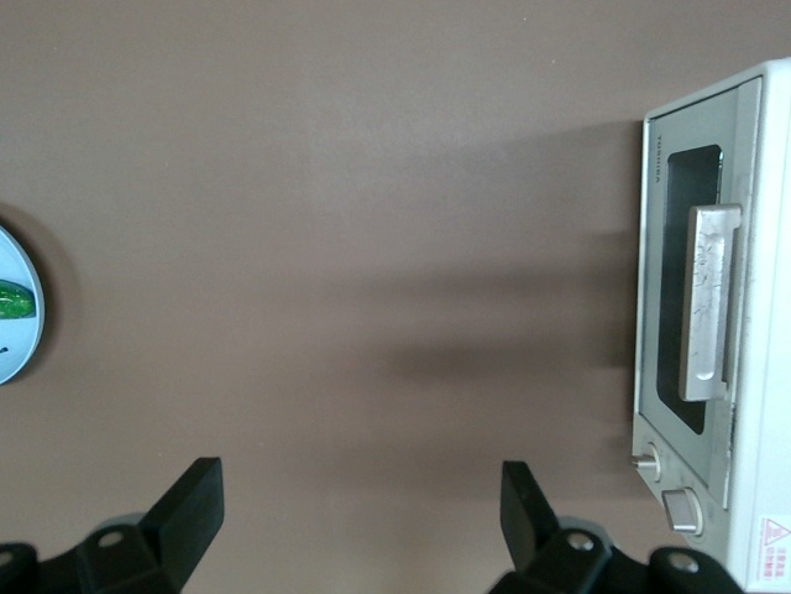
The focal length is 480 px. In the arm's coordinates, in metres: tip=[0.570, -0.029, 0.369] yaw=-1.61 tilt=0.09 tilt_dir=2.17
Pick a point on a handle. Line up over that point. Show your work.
Handle: pixel (712, 223)
Going straight down, the gripper lands at: (419, 283)
Gap right in the picture ~ 0.199 m
Gap up in the picture ~ 0.067 m
Picture right, in the arm's axes = (cos(yaw), sin(yaw)) = (cos(-1.61), sin(-1.61)) = (-0.039, -0.999)
Picture up, in the arm's axes = (-sin(yaw), cos(yaw)) = (0.999, -0.039)
Move = gap right * picture right + gap up * picture up = 0.199 * (-0.039, -0.999) + 0.067 * (0.999, -0.039) = (0.059, -0.201) m
Goal = tip + move = (0.570, -0.029) + (0.059, -0.201) = (0.629, -0.230) m
Length of the move = sqrt(0.059**2 + (-0.201)**2) = 0.209 m
Lined up before the move (within 0.02 m)? 0.209 >= 0.02, so no
